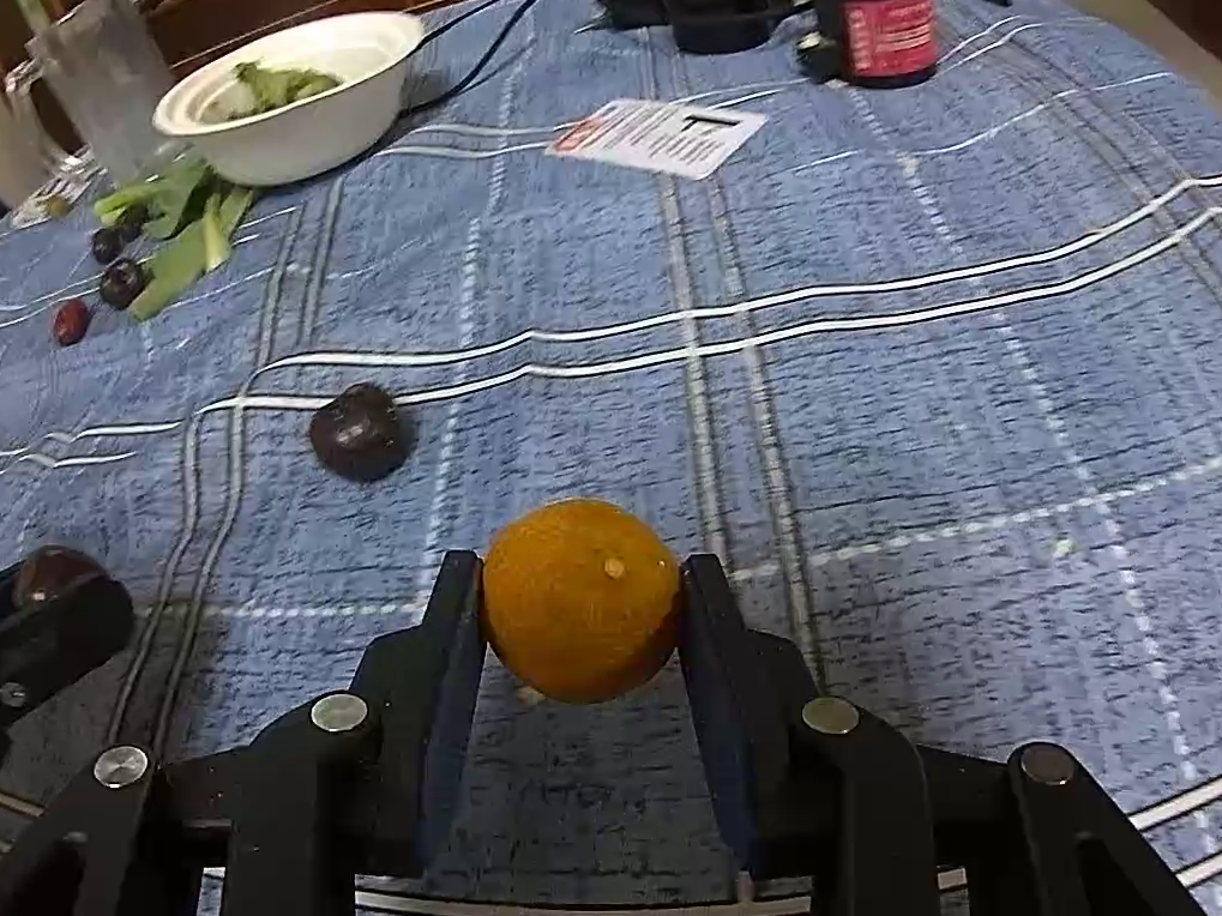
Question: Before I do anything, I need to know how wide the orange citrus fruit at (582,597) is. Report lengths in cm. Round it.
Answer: 3

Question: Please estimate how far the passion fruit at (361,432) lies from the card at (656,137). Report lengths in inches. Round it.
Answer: 7

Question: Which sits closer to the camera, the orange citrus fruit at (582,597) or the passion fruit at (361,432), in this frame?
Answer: orange citrus fruit

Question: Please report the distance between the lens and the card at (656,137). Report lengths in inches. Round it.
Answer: 12

